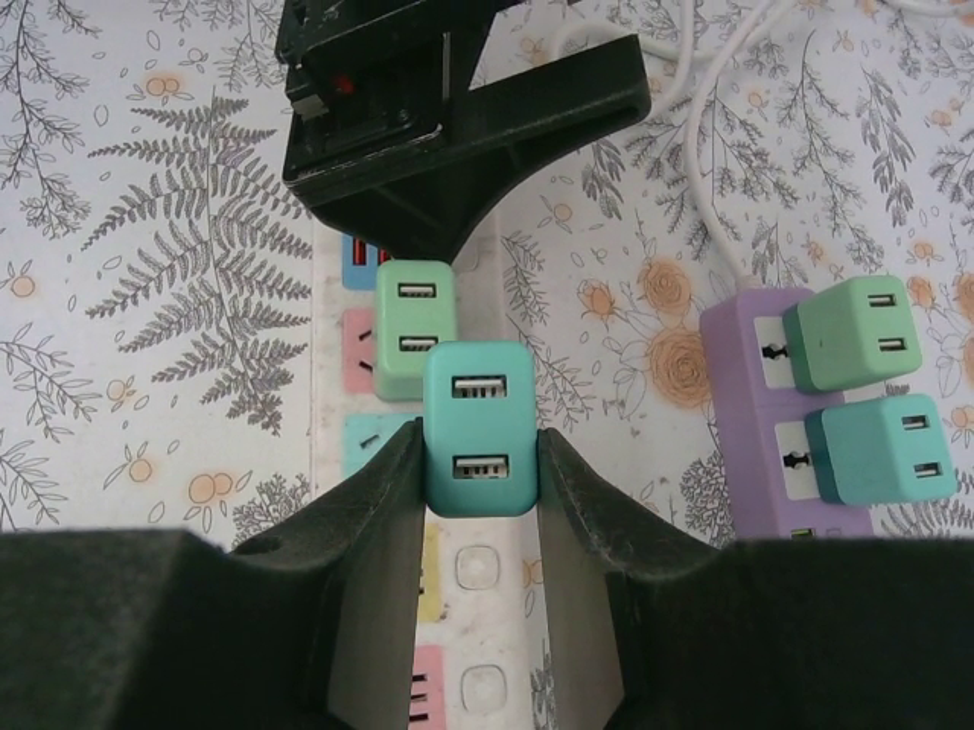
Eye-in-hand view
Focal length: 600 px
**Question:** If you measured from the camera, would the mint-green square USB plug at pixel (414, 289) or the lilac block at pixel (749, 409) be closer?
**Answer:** the mint-green square USB plug

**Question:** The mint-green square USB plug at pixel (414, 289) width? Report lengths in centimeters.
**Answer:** about 2.6 cm

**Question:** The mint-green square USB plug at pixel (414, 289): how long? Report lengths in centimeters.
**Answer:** about 4.6 cm

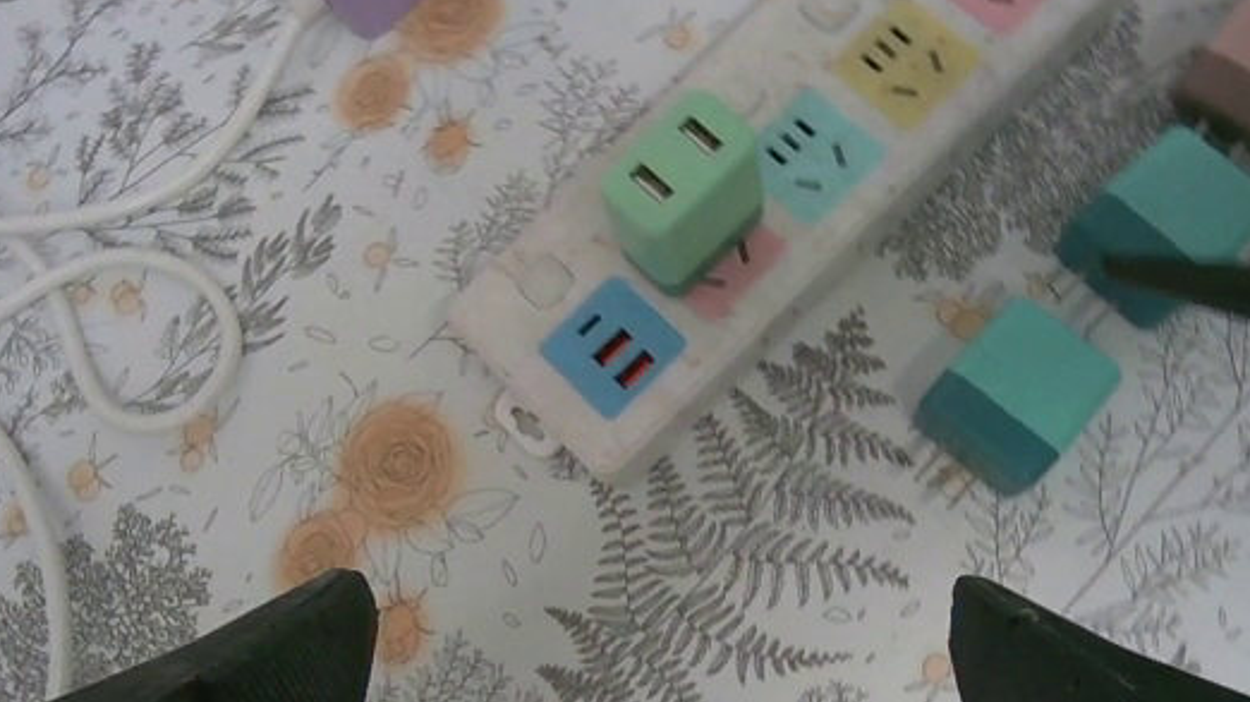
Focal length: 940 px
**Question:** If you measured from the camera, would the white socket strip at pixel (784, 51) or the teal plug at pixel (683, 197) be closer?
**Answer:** the teal plug

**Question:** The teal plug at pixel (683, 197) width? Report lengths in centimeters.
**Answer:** about 4.6 cm

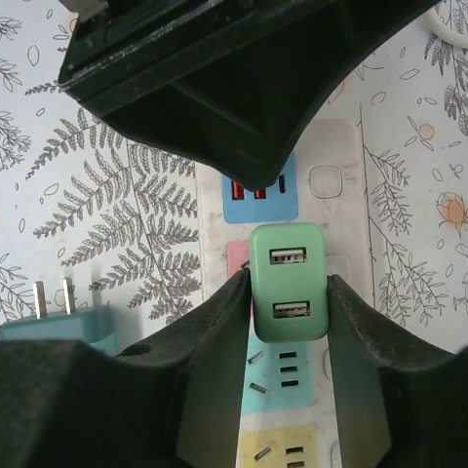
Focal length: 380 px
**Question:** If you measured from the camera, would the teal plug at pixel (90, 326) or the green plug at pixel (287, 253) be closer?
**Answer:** the green plug

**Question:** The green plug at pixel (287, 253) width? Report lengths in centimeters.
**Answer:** about 2.5 cm

